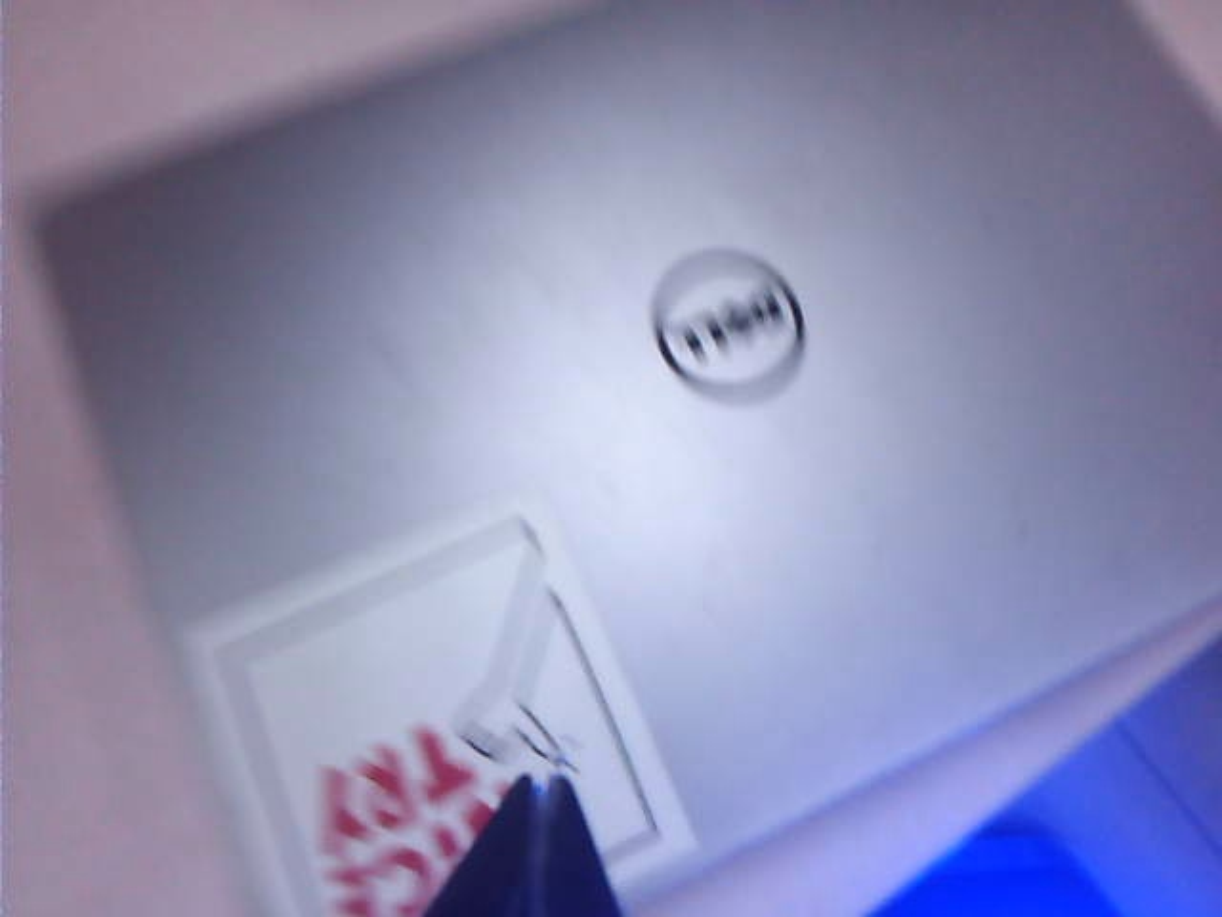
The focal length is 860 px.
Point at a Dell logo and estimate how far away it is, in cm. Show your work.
Position in the image: (728, 316)
Edge pixels: (653, 323), (802, 323)
Span in the image = 802 - 653 = 149 px
True span ≈ 3.9 cm
Distance from the camera = focal length × true span / span in the image = 860 × 3.9 / 149 = 22.5 cm
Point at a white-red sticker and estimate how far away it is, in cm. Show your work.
Position in the image: (379, 696)
Edge pixels: (236, 816), (619, 672)
Span in the image = √((619 - 236)² + (816 - 672)²) = 409 px
True span ≈ 9.0 cm
Distance from the camera = focal length × true span / span in the image = 860 × 9.0 / 409 = 18.9 cm
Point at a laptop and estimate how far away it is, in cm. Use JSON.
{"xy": [673, 405], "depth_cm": 22.0}
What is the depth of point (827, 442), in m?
0.22
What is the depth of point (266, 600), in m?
0.20
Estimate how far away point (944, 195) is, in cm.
24.0
